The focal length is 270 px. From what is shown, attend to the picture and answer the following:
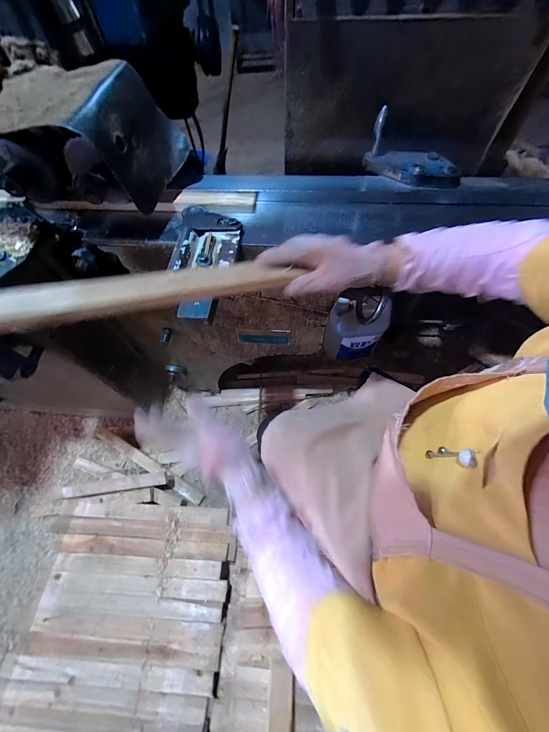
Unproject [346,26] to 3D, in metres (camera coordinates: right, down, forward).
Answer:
(0.125, -0.589, 0.474)

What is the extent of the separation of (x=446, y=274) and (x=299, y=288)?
0.699 feet

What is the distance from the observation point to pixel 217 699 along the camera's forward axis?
610 mm

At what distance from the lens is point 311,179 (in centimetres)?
58.3

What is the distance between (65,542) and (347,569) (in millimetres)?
791

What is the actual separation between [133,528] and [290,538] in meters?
0.65

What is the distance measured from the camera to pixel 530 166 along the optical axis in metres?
1.00

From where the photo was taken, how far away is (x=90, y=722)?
1.963 ft

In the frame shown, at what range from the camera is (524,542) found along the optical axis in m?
0.16

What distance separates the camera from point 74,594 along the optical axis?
70.3 centimetres

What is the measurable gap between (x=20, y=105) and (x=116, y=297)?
1.278ft

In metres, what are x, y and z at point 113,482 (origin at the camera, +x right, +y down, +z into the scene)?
(-0.609, 0.441, 1.036)

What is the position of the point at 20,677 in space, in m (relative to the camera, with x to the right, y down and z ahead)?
(-0.592, 0.726, 0.636)

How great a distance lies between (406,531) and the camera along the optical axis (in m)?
0.23

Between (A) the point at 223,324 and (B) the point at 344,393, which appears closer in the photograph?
(A) the point at 223,324

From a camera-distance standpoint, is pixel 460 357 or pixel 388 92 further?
pixel 460 357

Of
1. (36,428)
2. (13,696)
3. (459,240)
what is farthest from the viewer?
(36,428)

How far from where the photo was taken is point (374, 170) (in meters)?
0.58

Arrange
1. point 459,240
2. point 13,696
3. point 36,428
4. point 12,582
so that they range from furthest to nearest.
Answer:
1. point 36,428
2. point 12,582
3. point 13,696
4. point 459,240

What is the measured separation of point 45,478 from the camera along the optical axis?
109.7 cm

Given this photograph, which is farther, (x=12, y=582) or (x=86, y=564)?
(x=12, y=582)

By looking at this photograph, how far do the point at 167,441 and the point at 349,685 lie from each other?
103.6 centimetres

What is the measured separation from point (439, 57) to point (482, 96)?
12.2 cm
